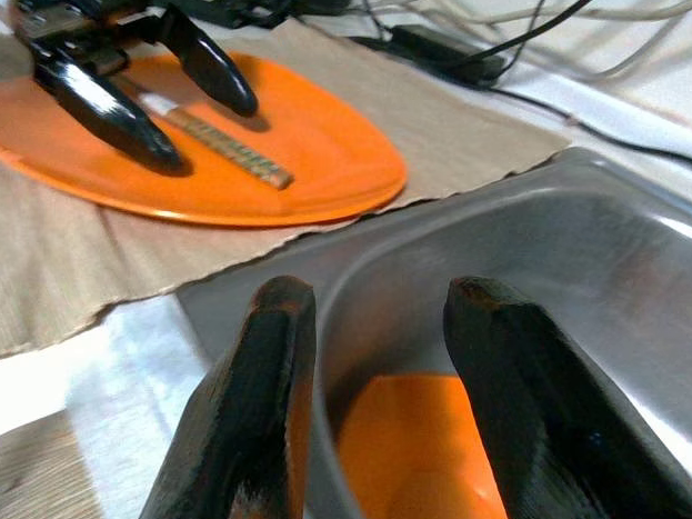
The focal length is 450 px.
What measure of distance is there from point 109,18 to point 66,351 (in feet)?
0.619

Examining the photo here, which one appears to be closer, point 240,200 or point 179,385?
point 179,385

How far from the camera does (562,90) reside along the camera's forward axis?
1.554 ft

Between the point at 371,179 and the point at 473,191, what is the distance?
7.6 centimetres

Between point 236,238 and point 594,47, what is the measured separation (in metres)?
0.436

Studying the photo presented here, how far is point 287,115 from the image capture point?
329mm

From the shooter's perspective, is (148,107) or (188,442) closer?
(188,442)

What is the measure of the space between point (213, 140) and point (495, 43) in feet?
1.273

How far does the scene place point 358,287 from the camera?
238 millimetres

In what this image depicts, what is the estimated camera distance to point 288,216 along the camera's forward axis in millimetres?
226

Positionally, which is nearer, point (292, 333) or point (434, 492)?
point (292, 333)

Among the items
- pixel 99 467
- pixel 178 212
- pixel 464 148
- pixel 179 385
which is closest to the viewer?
pixel 99 467

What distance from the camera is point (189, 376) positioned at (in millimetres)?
153

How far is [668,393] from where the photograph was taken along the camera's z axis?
14.53 inches

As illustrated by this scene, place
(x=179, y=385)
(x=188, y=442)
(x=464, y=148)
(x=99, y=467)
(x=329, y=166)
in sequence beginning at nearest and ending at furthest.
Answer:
(x=188, y=442) → (x=99, y=467) → (x=179, y=385) → (x=329, y=166) → (x=464, y=148)

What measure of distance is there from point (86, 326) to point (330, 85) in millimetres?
325

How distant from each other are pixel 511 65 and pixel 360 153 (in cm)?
30.2

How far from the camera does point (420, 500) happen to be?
0.292m

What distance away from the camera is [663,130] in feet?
1.371

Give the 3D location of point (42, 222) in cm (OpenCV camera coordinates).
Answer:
(-13.1, -1.6, 19.2)

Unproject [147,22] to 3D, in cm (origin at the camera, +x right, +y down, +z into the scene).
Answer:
(-12.1, -14.3, 26.9)

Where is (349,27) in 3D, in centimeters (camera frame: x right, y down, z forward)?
(0.4, -30.7, 58.5)

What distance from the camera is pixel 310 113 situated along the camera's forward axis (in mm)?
339
